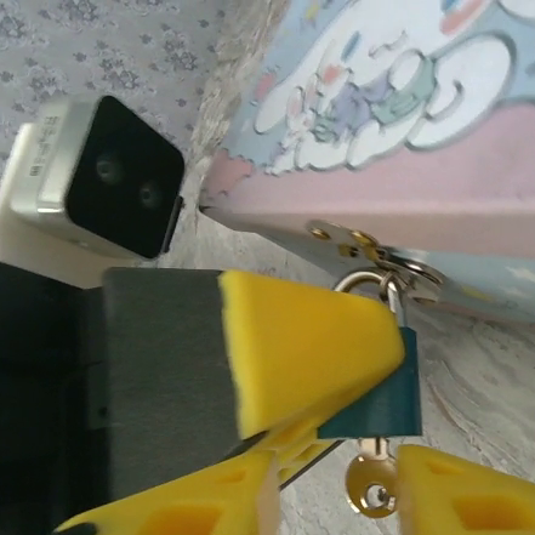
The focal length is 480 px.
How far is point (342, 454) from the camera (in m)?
0.224
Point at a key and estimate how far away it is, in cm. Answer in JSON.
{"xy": [369, 485], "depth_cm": 10.5}
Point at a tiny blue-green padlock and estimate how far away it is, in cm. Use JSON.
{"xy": [379, 394], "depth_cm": 10.4}
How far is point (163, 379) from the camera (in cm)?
9.6
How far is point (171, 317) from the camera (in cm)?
9.9
